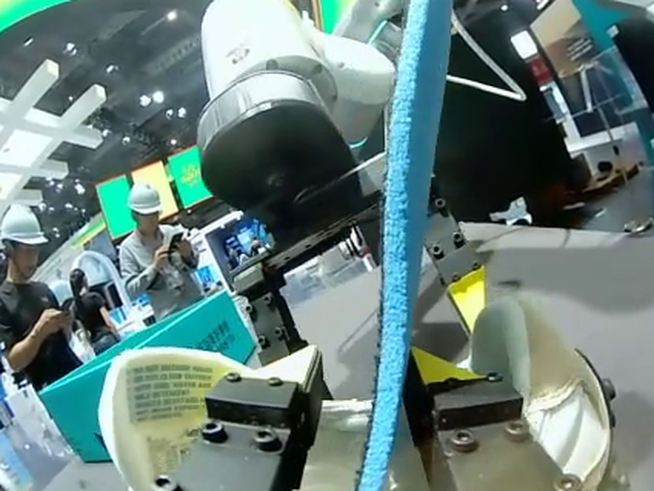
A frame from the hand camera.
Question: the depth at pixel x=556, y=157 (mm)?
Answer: 2254 millimeters

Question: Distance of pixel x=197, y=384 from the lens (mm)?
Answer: 104 millimeters

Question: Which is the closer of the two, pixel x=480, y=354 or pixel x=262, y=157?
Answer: pixel x=480, y=354

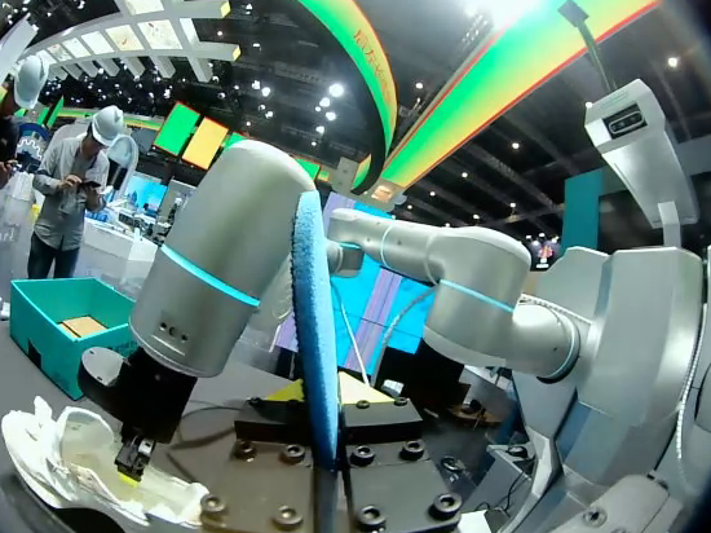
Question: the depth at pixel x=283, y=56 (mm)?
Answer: 3777 millimeters

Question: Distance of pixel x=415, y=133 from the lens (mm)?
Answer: 3993 millimeters

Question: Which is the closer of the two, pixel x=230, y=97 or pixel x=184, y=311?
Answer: pixel x=184, y=311

